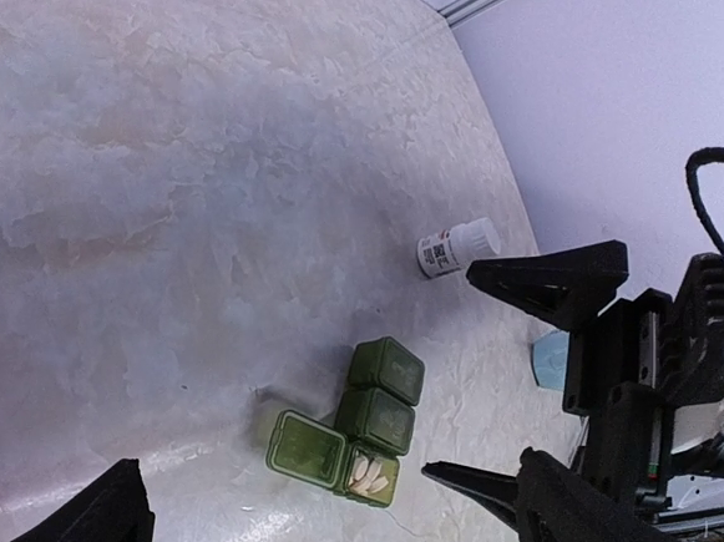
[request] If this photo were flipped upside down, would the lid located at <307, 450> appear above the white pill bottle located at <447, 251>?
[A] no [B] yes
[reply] B
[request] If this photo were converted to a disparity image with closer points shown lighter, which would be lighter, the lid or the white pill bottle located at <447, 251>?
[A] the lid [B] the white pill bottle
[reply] A
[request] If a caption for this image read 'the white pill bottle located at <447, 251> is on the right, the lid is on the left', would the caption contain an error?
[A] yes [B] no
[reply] B
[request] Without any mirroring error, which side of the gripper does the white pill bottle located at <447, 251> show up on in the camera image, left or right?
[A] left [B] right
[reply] B
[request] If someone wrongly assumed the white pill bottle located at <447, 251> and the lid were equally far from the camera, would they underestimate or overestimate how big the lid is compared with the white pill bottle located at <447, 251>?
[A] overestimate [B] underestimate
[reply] A
